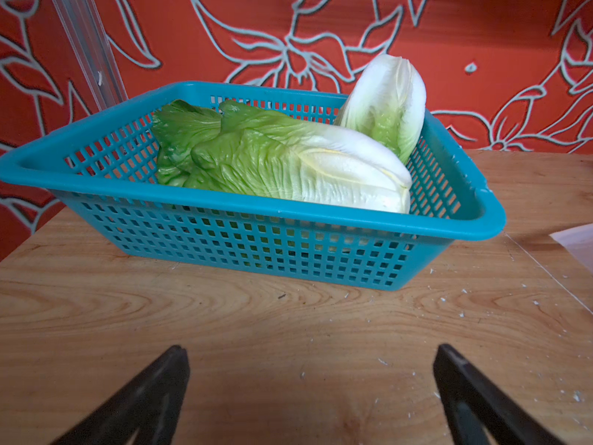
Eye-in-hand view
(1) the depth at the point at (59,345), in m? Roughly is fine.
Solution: Close to 0.20 meters.
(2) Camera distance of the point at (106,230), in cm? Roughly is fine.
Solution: It's roughly 22 centimeters from the lens.
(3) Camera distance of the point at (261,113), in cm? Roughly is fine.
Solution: It's roughly 22 centimeters from the lens.
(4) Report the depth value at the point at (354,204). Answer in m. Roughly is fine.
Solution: Roughly 0.18 meters from the viewpoint.
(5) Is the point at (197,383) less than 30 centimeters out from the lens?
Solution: Yes
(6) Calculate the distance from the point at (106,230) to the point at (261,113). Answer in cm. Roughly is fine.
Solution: Straight line: 16 centimeters.
